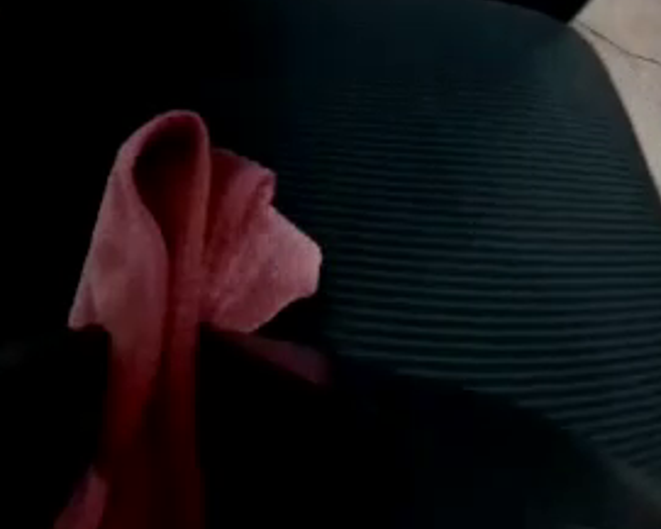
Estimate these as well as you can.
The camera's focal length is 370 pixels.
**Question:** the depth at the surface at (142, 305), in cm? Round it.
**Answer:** 9 centimeters.

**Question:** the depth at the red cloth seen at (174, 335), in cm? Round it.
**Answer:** 10 centimeters.

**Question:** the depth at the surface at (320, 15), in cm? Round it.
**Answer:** 19 centimeters.

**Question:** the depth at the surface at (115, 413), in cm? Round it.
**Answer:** 9 centimeters.

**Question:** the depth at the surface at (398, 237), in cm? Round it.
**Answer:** 15 centimeters.

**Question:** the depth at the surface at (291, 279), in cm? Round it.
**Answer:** 13 centimeters.

